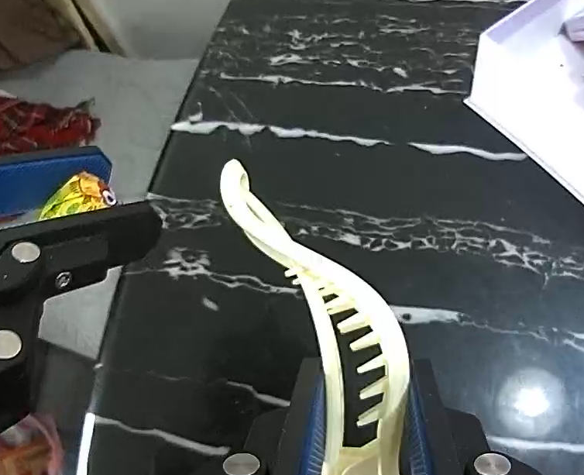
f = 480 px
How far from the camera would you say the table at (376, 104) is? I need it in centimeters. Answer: 27.4 cm
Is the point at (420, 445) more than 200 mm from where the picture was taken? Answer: No
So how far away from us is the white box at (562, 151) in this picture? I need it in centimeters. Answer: 21.1 cm
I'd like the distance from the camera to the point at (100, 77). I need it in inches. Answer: 29.6 in
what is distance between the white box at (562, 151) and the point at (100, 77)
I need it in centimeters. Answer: 75.5 cm
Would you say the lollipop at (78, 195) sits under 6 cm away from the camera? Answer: No
